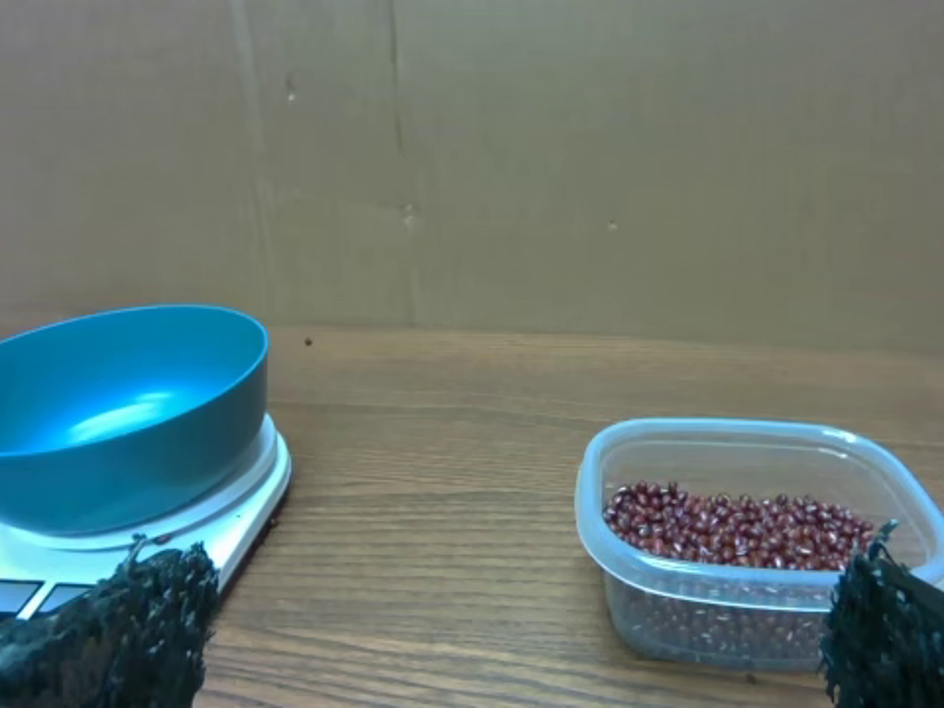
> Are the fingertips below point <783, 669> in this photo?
No.
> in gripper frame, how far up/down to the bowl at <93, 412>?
You'd move 5.0 inches down.
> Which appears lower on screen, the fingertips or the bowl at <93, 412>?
In the 2D image, the fingertips appear lower than the bowl at <93, 412>.
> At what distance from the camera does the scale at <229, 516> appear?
It's 13.8 inches away.
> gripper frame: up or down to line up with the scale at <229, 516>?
It's down.
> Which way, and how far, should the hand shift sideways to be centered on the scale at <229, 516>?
Probably 6.5 inches to the left.
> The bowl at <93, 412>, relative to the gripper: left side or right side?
Left, that's it.
